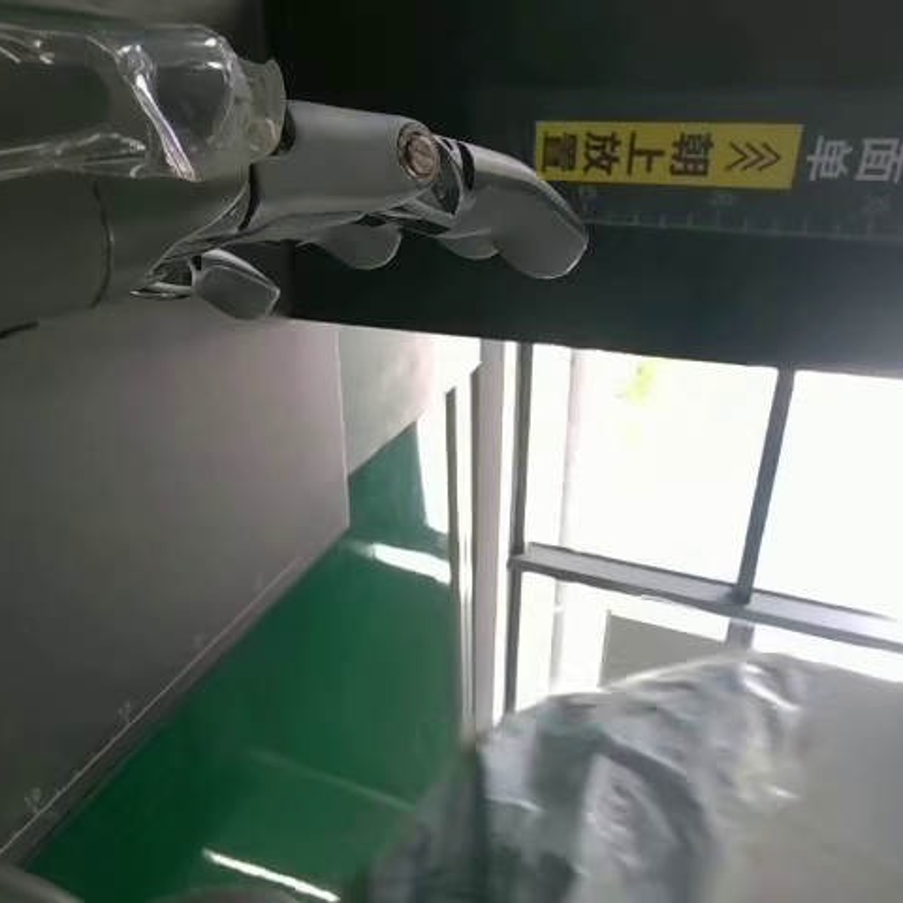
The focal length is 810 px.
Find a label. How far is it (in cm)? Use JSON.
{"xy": [706, 155], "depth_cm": 30.4}
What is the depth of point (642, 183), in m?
0.32
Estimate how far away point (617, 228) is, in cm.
33.1
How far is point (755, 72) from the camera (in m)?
0.28
